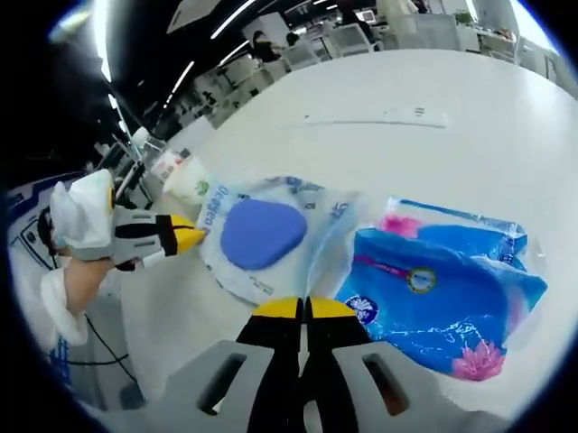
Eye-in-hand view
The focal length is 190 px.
Query: Along the viewing direction, how far away is the bag seen at <325, 216>? (Unit: centimeters)
Result: 16 cm
Query: Is the camera closer to pixel <174, 112> than to the blue tissue pack seen at <442, 289>? Answer yes or no.
Result: no
Query: the depth at pixel <254, 315>? (Unit: centimeters)
Result: 9 cm
Query: How far away from the viewer does pixel <258, 170> sit? (Unit: centimeters)
Result: 28 cm
